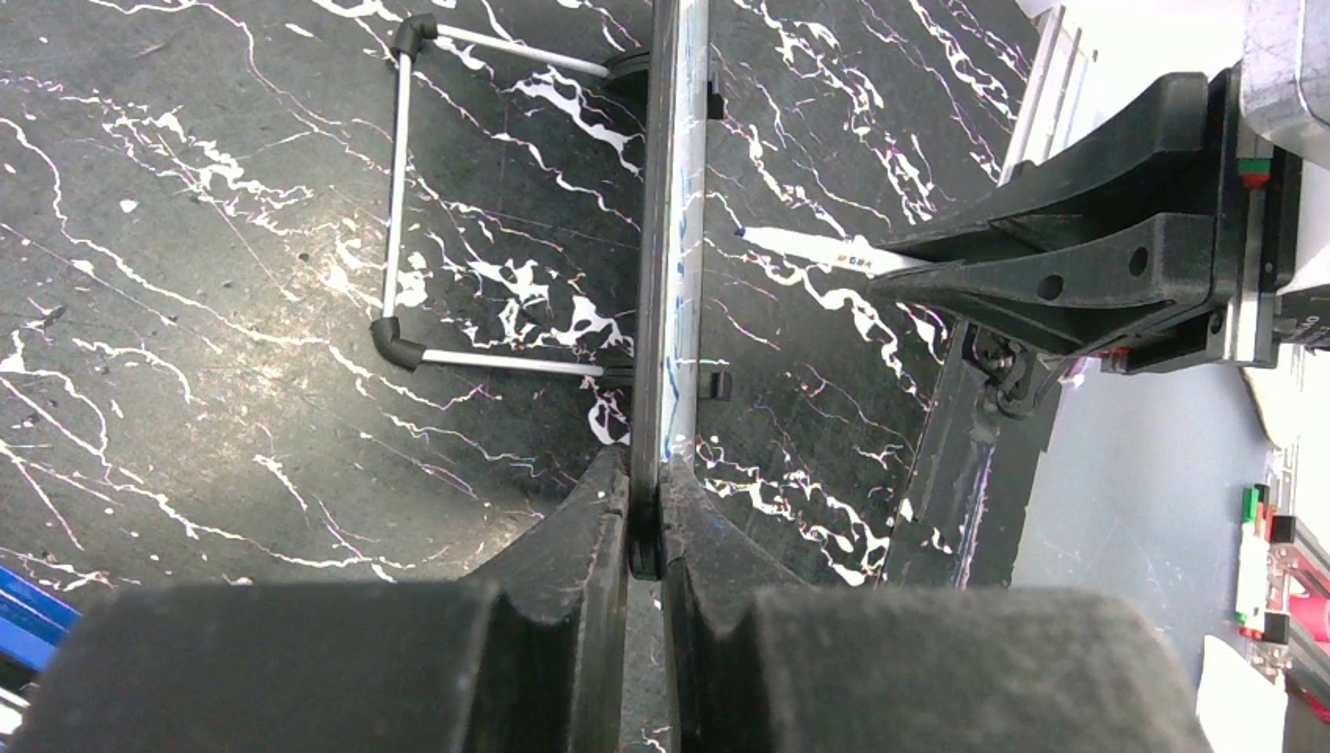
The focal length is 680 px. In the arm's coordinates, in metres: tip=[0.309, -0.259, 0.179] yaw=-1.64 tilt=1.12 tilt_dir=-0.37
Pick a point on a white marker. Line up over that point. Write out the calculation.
White marker: pixel (847, 254)
Going straight down, the gripper lands at: (448, 477)
Error right in the image ~ 0.118 m
Error up in the image ~ 0.083 m
Image right, in the arm's axes = (cos(yaw), sin(yaw)) = (cos(-1.64), sin(-1.64)) = (-0.069, -0.998)
Image up, in the arm's axes = (-sin(yaw), cos(yaw)) = (0.998, -0.069)
Move = error right * image right + error up * image up = 0.118 * (-0.069, -0.998) + 0.083 * (0.998, -0.069) = (0.075, -0.123) m
Target = tip + move = (0.309, -0.259) + (0.075, -0.123) = (0.384, -0.382) m
Length of the move = sqrt(0.075**2 + (-0.123)**2) = 0.144 m
Lined up before moving (within 0.02 m)? 0.144 >= 0.02, so no
